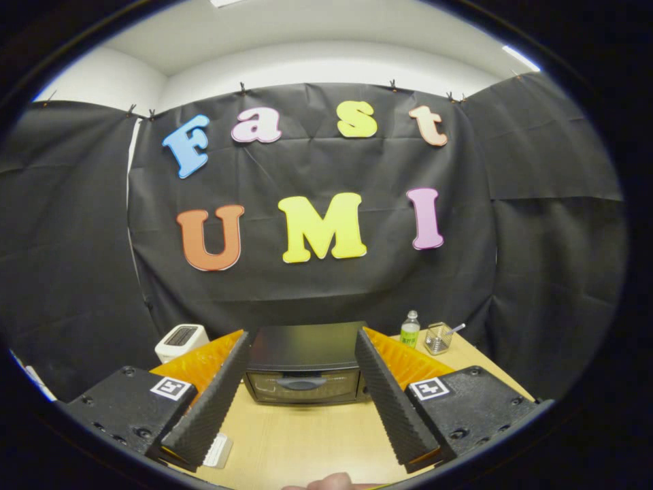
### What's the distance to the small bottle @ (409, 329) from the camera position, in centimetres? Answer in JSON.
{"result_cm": 59.3}

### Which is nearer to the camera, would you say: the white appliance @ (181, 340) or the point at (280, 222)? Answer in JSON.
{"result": "white appliance @ (181, 340)"}

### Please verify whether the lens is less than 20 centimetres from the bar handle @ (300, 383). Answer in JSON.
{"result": false}

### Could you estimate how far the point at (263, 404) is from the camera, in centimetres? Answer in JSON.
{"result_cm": 43.1}

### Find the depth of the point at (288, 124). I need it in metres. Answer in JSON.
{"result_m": 0.921}

